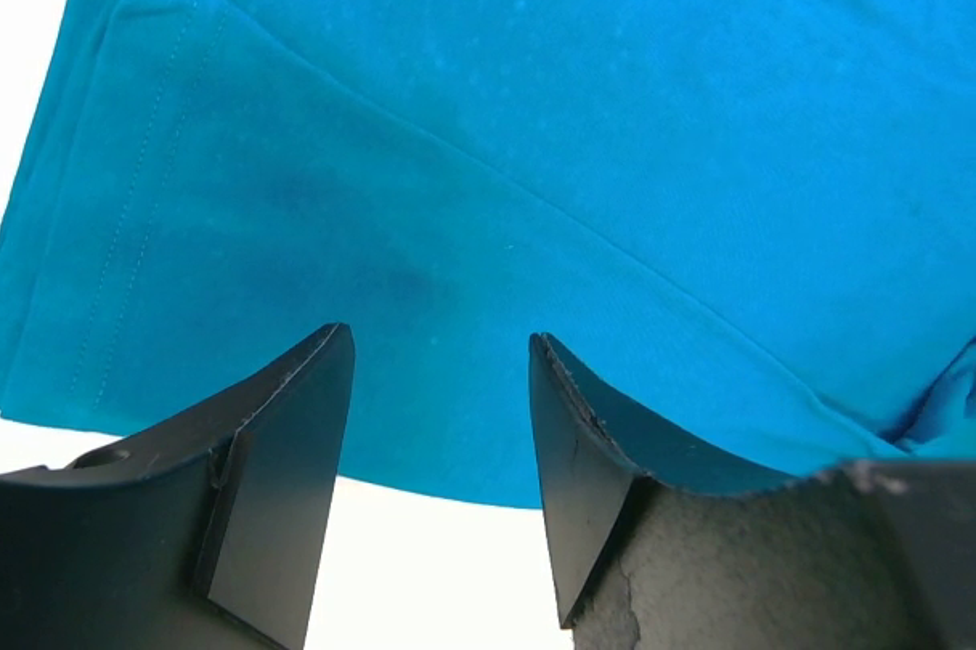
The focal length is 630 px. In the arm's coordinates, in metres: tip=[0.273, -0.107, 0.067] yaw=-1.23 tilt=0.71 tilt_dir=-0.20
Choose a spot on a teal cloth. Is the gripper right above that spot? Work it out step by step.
Teal cloth: pixel (652, 124)
Where the gripper would land: (376, 282)
Error right in the picture: about 0.099 m
Error up in the picture: about 0.046 m
Picture right, in the arm's axes = (cos(yaw), sin(yaw)) = (cos(-1.23), sin(-1.23)) = (0.334, -0.942)
Picture up, in the arm's axes = (-sin(yaw), cos(yaw)) = (0.942, 0.334)
Move = error right * picture right + error up * picture up = 0.099 * (0.334, -0.942) + 0.046 * (0.942, 0.334) = (0.076, -0.078) m
New position = tip + move = (0.273, -0.107) + (0.076, -0.078) = (0.349, -0.185) m
Length of the move = sqrt(0.076^2 + (-0.078)^2) = 0.109 m
Lined up (within 0.02 m)? 0.109 >= 0.02, so no
